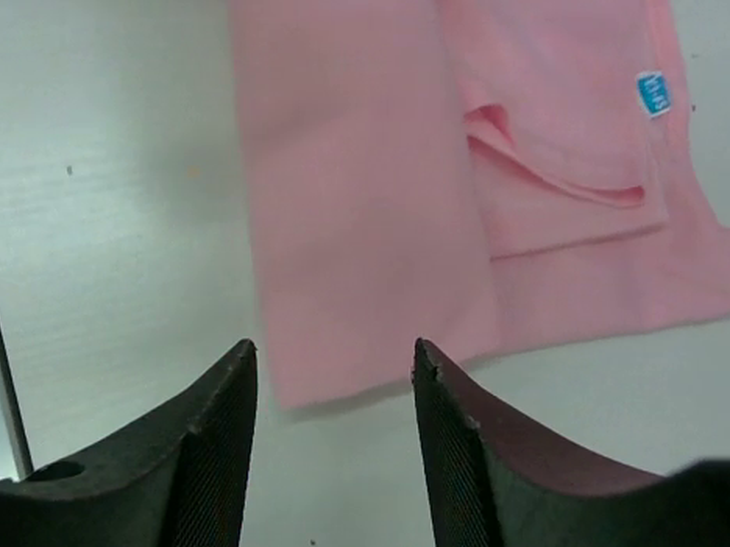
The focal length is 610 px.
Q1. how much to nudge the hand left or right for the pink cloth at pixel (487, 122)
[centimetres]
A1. Something like 7.1 cm to the right.

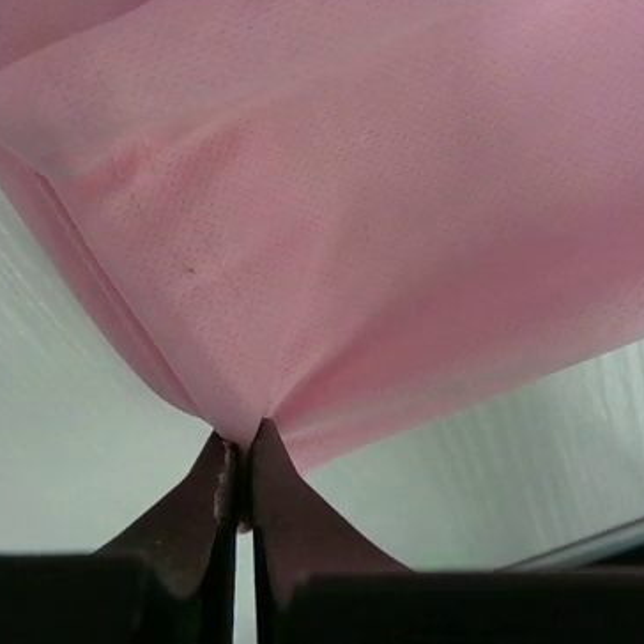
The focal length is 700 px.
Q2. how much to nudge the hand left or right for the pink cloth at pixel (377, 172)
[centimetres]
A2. Something like 3.0 cm to the right.

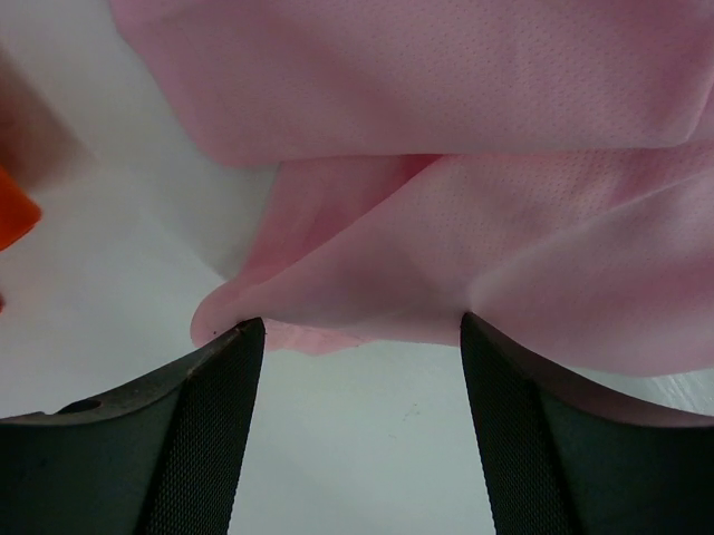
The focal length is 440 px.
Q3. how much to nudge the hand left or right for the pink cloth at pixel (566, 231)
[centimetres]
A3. Something like 5.5 cm to the right.

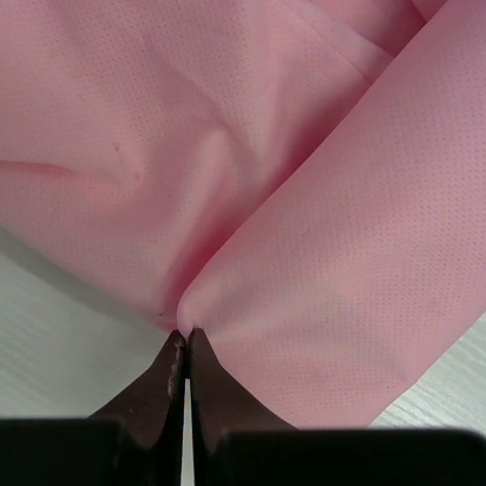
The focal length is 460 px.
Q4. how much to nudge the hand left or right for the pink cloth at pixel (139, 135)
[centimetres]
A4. Something like 1.3 cm to the left.

